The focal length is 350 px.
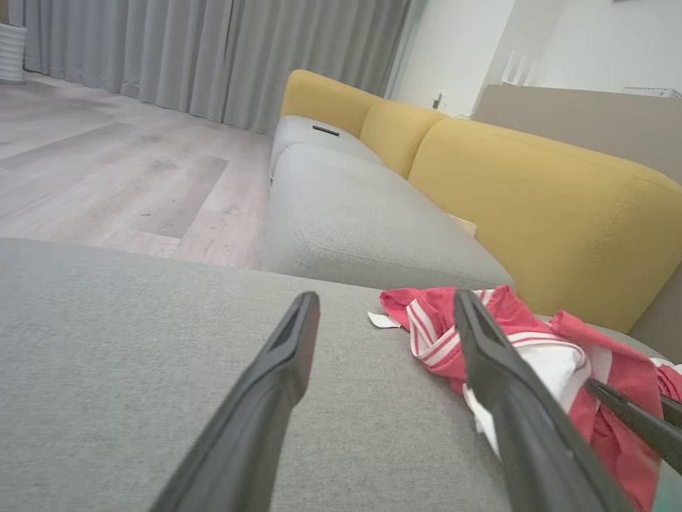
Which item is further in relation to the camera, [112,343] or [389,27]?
[389,27]

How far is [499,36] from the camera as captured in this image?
5.546ft

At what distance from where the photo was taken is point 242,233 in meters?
1.378

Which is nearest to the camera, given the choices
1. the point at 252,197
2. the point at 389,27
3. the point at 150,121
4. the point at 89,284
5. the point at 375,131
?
the point at 89,284

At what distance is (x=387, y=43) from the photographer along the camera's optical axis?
3.350 meters

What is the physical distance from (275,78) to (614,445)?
145.70 inches

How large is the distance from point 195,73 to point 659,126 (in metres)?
3.452

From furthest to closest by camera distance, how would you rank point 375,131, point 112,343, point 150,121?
point 150,121
point 375,131
point 112,343

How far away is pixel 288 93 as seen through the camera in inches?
108.24

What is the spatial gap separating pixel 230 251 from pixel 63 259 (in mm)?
865

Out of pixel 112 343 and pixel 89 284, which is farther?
pixel 89 284

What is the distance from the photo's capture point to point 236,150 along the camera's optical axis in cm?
260.8

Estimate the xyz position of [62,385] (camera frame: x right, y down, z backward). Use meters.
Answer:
(-0.176, 0.083, -0.231)

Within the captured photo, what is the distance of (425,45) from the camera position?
2.641 metres

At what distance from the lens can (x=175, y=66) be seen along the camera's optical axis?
321.6 cm

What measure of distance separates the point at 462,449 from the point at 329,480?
0.355 ft

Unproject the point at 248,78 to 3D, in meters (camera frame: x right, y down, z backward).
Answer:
(-0.839, -1.622, -3.339)

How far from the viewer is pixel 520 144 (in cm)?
99.9

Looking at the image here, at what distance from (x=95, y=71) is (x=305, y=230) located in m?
3.510

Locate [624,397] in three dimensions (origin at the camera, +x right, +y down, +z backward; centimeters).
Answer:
(20.8, 10.5, -22.4)

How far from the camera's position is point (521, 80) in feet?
5.680

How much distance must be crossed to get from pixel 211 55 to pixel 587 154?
333.0cm
